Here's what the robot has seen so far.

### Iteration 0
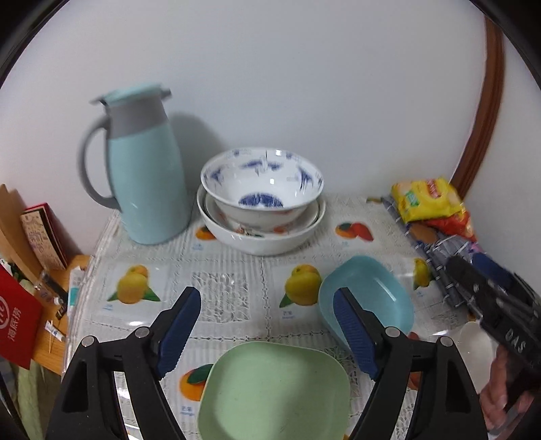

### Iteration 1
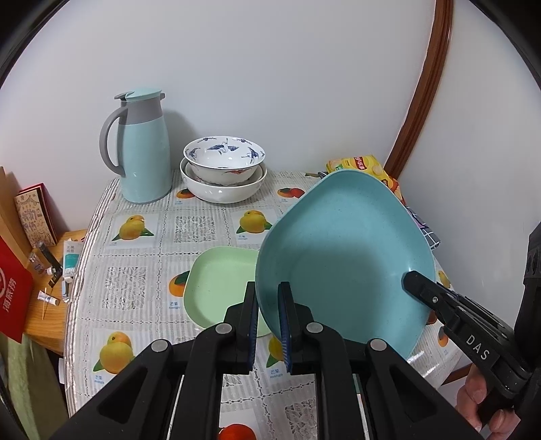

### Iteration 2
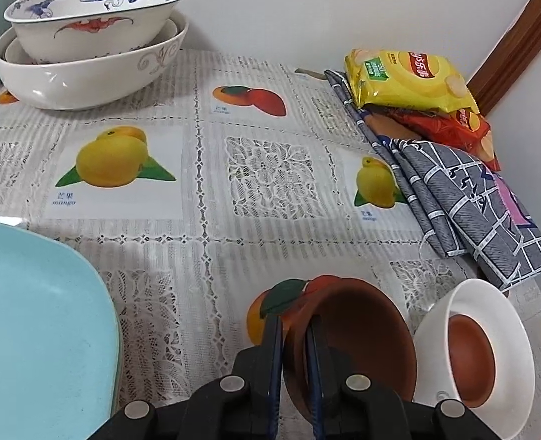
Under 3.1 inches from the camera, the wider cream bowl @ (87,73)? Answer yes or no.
No
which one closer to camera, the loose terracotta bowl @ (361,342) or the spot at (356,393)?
The spot at (356,393)
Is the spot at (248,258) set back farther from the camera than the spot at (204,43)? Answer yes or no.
No
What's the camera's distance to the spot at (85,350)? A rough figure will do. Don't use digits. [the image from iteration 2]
Five inches
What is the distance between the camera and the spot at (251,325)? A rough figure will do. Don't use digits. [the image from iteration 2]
Seven inches
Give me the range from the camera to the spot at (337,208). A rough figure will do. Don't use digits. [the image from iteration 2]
Ten inches
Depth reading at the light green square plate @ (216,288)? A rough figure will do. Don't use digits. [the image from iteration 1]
Twelve inches
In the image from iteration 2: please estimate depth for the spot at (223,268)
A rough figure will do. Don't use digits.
Seven inches
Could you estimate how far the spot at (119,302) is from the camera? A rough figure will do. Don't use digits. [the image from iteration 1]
Ten inches
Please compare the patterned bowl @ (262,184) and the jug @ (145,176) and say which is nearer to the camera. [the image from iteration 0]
The jug
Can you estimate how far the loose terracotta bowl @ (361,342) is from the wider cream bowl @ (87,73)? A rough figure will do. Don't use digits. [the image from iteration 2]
Ten inches
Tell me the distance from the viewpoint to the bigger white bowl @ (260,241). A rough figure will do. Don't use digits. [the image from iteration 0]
Ten inches
